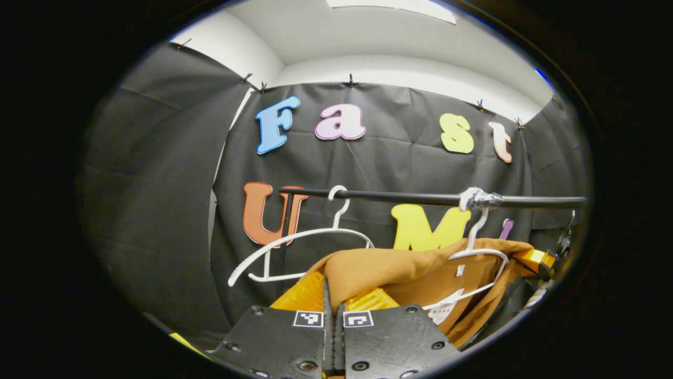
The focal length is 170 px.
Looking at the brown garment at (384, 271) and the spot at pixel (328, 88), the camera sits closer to the brown garment at (384, 271).
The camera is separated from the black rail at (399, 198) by 21.9 centimetres.
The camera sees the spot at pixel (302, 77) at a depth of 129.5 centimetres.
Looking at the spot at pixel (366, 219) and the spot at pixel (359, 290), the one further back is the spot at pixel (366, 219).
